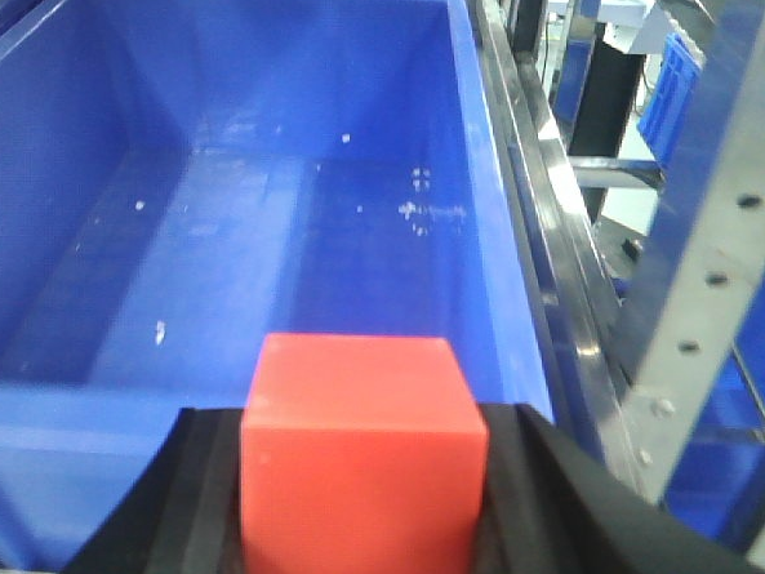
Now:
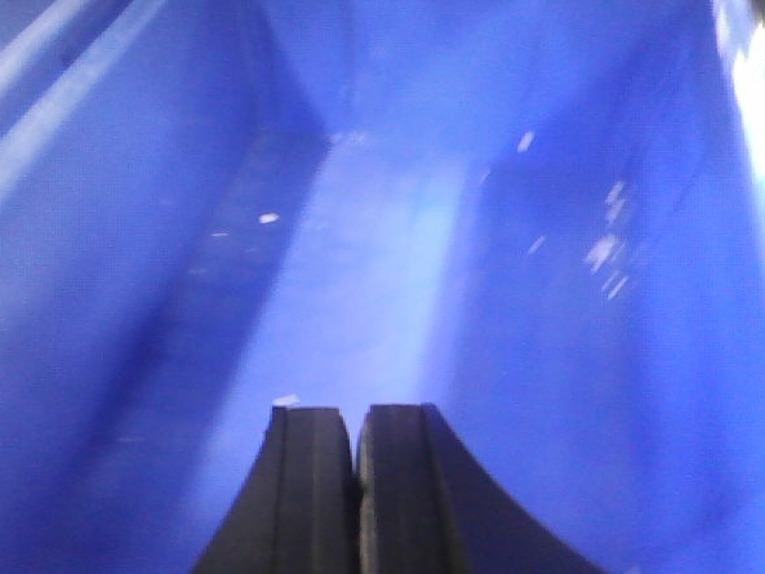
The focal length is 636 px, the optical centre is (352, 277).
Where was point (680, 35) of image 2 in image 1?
[435, 44]
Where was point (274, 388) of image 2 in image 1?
[151, 321]
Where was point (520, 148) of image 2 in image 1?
[342, 144]
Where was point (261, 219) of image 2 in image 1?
[133, 206]
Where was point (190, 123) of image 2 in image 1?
[65, 124]
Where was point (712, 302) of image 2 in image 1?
[454, 193]
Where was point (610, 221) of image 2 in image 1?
[413, 189]
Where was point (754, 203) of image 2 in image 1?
[461, 115]
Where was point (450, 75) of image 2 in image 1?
[280, 88]
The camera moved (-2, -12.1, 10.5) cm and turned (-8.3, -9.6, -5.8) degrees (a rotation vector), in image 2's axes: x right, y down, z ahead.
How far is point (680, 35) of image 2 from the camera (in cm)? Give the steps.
Same point in image 1: (435, 44)
Lens distortion: small
Corrected for the turn = (435, 44) rotated by (8.3, 9.6, 5.8) degrees = (588, -63)
Parallax in y = -63 - 35 = -98 px
Pixels from centre = -63 - 277 = -340 px
Depth = (focal length * move down - pixels from centre * move ahead) / parallax = (636 * (-12.1) - (-340) * 10.5) / (-98) = (-7695.6 - (-3570)) / (-98) = -4125.6 / (-98) = 42.1 cm
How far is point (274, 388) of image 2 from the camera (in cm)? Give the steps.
Same point in image 1: (151, 321)
Lens distortion: small
Corrected for the turn = (151, 321) rotated by (8.3, 9.6, 5.8) degrees = (264, 214)
Parallax in y = 214 - 388 = -174 px
Pixels from centre = 214 - 277 = -63 px
Depth = (focal length * move down - pixels from centre * move ahead) / parallax = (636 * (-12.1) - (-63) * 10.5) / (-174) = (-7695.6 - (-661.5)) / (-174) = -7034.1 / (-174) = 40.4 cm
